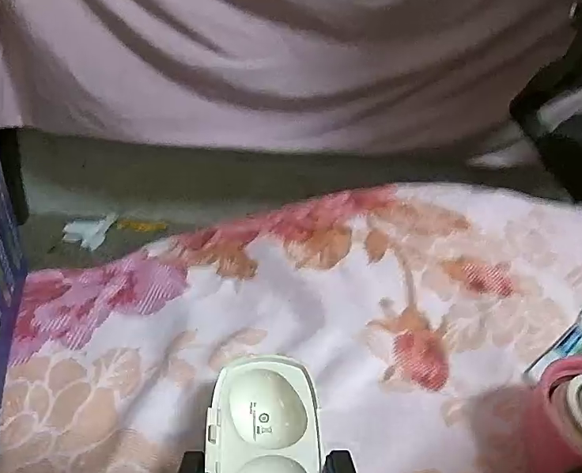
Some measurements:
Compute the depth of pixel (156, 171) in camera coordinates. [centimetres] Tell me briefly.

The distance from the camera to pixel (156, 171) is 111.1 centimetres.

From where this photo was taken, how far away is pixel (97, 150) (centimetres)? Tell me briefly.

The camera is separated from pixel (97, 150) by 108.7 centimetres.

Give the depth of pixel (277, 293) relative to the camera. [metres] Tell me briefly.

From the viewpoint of this photo, pixel (277, 293) is 0.195 metres away.

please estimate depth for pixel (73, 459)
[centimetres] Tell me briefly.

From the lens, pixel (73, 459) is about 11.8 centimetres away.

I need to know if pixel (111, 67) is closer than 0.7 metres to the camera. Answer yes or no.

no

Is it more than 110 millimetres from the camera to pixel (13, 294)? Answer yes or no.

yes

